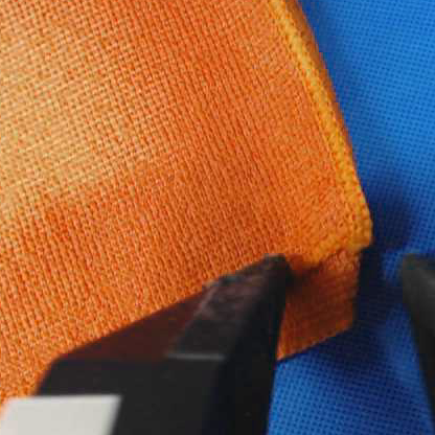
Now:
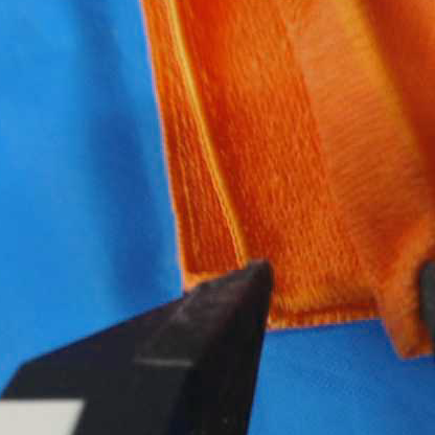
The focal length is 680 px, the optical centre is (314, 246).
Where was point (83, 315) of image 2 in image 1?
out of view
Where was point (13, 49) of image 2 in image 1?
out of view
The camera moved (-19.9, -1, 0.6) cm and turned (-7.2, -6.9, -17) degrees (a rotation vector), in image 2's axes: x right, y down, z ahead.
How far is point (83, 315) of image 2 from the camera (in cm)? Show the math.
Same point in image 1: out of view, so can't triangulate
Depth ≈ 20.9 cm
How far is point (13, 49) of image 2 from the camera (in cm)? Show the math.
Same point in image 1: out of view, so can't triangulate
Depth ≈ 21.6 cm
